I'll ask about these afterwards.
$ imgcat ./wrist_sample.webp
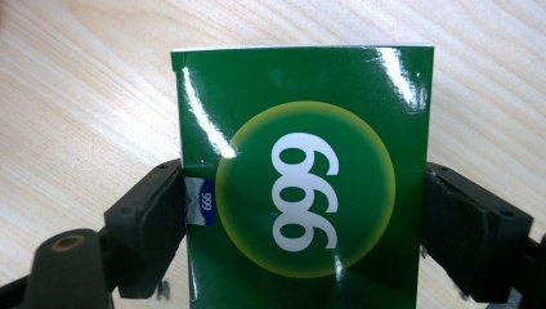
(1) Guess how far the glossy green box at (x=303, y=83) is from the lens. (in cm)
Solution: 7.5 centimetres
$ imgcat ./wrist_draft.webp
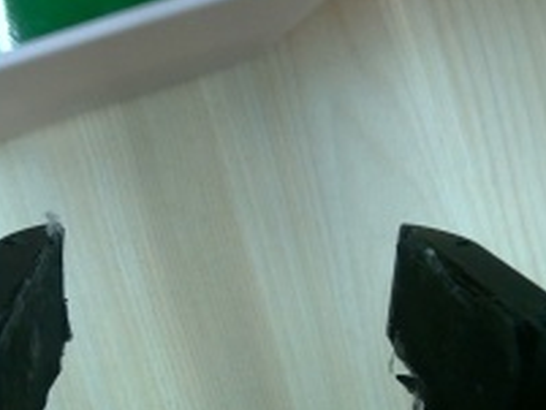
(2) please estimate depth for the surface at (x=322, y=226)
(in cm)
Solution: 25.2 centimetres
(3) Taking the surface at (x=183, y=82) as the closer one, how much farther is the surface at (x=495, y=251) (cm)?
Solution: 3.6 centimetres
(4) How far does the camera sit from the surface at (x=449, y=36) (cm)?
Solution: 26.1 centimetres
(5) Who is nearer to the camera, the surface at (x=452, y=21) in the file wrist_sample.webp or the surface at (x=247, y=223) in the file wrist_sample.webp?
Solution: the surface at (x=247, y=223) in the file wrist_sample.webp
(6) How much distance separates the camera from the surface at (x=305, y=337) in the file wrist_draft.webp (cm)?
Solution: 25.3 centimetres
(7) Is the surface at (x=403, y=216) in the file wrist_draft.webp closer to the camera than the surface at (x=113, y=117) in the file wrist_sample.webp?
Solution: no
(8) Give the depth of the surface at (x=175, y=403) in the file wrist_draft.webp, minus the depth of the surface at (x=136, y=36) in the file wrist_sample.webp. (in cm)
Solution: 8.9 centimetres
